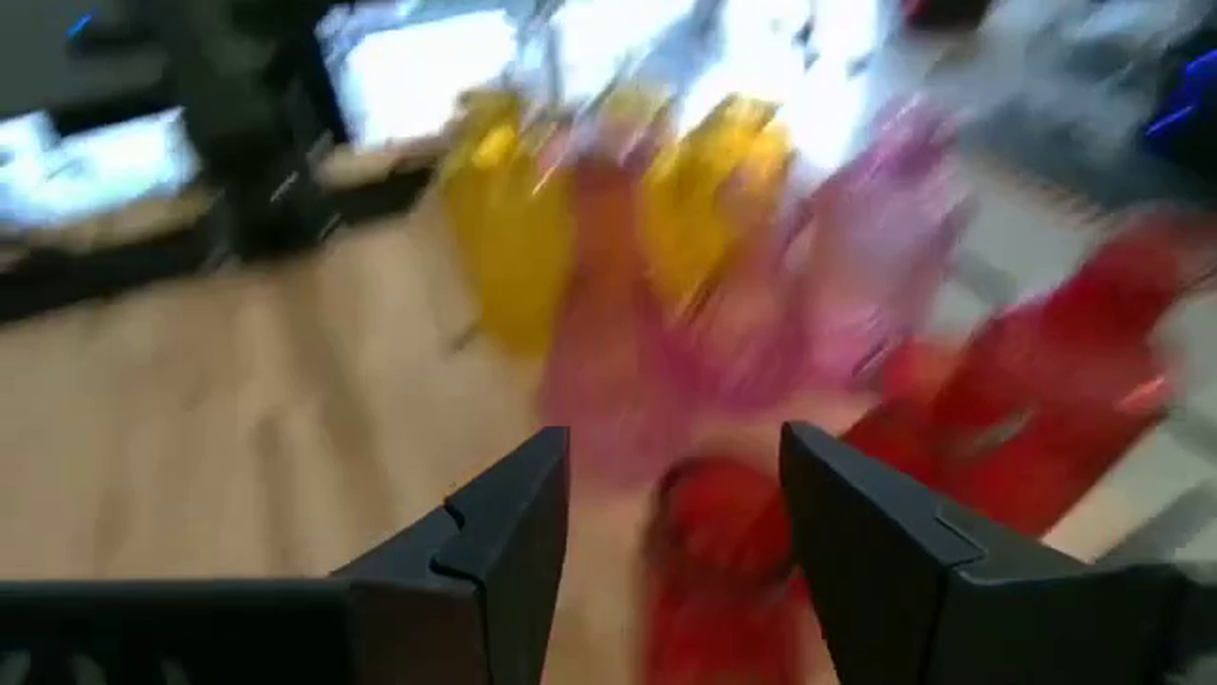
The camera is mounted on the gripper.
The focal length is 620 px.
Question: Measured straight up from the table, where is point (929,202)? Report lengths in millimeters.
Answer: Its height is 248 millimeters.

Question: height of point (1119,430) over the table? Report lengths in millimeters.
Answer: It's 229 millimeters up.

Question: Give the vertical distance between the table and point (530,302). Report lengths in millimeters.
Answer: Its height is 184 millimeters.

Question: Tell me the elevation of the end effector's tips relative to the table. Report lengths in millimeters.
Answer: The tips are 291 millimeters up.

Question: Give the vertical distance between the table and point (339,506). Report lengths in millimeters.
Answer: It's 0 millimeters up.

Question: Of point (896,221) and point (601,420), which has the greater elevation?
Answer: It's point (896,221).

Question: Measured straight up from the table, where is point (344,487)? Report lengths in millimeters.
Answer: Its height is 0 millimeters.

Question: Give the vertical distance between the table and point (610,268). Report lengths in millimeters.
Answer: It's 248 millimeters up.

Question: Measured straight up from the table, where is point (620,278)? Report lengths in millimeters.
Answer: It's 244 millimeters up.

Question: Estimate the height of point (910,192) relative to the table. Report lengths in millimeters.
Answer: Its height is 251 millimeters.

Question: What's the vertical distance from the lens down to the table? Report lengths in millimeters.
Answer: The camera is at 382 millimeters.

